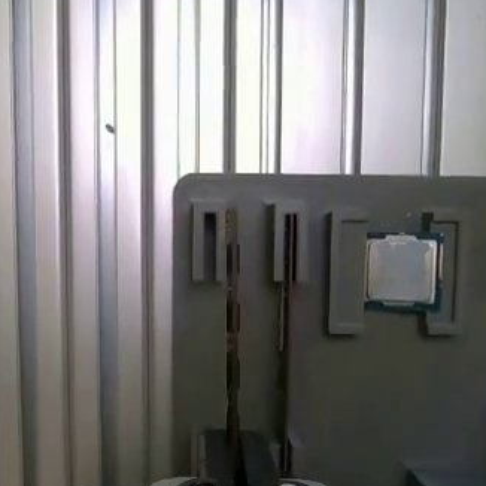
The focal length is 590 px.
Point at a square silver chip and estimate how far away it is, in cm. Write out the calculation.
Location: (401, 261)
Opposite edges: (367, 268), (437, 271)
Apparent size = √((437 - 367)² + (271 - 268)²) = 70 px
True size ≈ 3.1 cm
Depth = focal length · true size / apparent size = 590 · 3.1 / 70 = 26.1 cm
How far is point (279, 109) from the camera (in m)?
0.279
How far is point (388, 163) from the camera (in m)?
0.280
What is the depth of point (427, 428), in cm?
28.5
